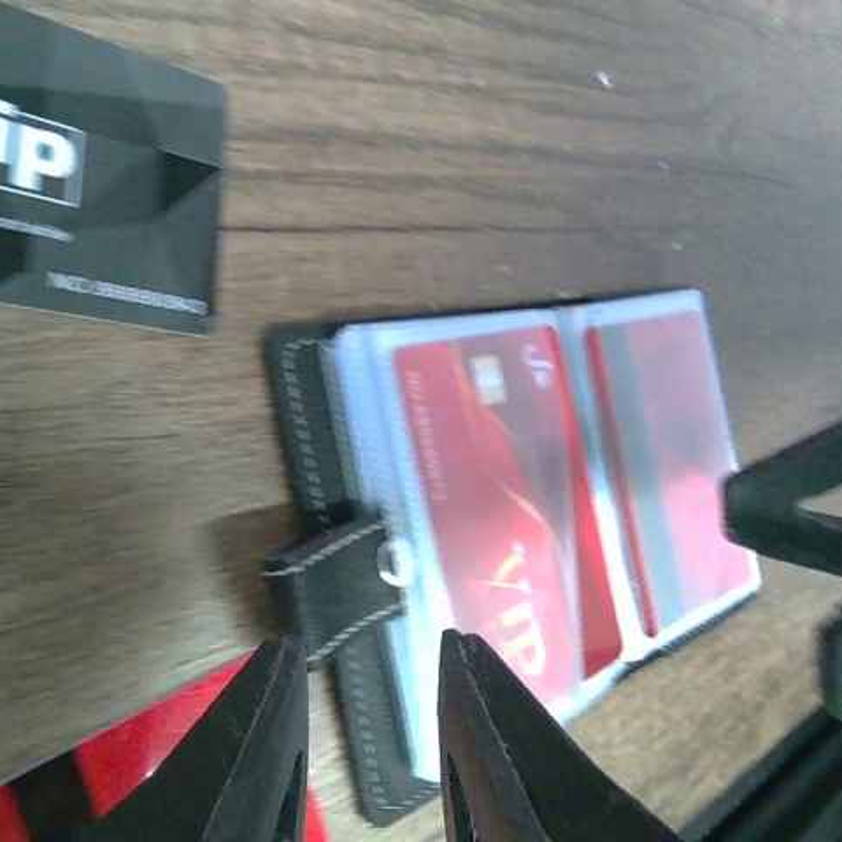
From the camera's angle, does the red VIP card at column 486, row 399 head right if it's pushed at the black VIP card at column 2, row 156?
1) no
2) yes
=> 1) no
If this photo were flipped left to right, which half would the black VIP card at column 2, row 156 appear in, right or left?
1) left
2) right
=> 2) right
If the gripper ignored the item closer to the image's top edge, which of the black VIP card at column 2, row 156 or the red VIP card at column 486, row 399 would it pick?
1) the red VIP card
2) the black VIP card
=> 1) the red VIP card
